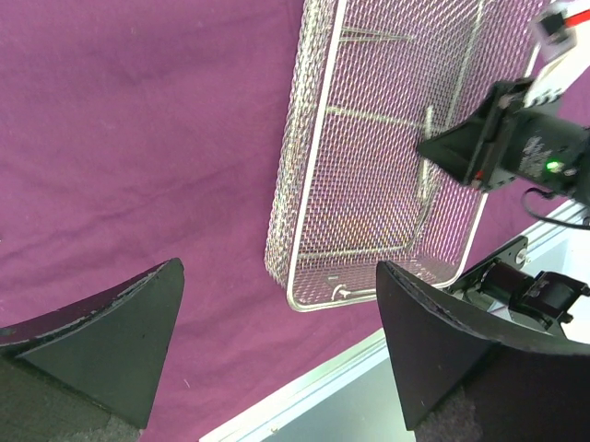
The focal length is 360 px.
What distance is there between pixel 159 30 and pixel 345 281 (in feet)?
0.925

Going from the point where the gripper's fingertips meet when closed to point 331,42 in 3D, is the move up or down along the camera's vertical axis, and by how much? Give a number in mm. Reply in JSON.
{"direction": "up", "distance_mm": 147}

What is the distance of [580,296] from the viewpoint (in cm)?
47.4

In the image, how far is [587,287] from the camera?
18.67 inches

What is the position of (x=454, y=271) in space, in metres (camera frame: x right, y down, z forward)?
(0.198, 0.057, 0.444)

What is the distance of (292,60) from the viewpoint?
0.314m

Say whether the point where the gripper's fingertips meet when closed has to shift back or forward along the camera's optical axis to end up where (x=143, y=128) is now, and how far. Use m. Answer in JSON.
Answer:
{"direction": "forward", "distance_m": 0.127}

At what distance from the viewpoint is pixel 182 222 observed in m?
0.319

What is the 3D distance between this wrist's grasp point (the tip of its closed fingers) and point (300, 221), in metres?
0.150

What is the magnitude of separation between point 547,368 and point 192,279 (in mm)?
324

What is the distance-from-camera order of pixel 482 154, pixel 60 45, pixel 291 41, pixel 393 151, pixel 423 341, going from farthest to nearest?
pixel 393 151
pixel 482 154
pixel 291 41
pixel 60 45
pixel 423 341

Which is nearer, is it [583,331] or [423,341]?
[423,341]

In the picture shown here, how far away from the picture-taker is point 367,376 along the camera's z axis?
55.2cm

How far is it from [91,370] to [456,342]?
82 millimetres

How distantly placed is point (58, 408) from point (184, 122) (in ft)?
0.827

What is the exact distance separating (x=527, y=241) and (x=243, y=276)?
53.7 cm

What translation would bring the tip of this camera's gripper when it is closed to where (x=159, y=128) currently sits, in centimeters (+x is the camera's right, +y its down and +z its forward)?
(-10.0, -9.3, 13.3)

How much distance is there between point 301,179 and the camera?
29.4 cm

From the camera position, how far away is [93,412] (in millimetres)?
83

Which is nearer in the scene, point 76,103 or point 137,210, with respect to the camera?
point 76,103

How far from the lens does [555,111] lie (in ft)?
1.055

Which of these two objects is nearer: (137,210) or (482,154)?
(137,210)

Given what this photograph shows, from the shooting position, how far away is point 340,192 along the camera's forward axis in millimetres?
392

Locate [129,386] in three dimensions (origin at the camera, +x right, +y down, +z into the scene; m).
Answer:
(-0.046, 0.045, 0.101)

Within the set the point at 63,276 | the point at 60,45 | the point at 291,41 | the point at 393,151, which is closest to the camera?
the point at 60,45

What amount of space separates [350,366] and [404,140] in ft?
1.065

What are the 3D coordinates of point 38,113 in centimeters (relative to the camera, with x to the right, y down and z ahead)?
(-17.2, -7.5, 24.2)
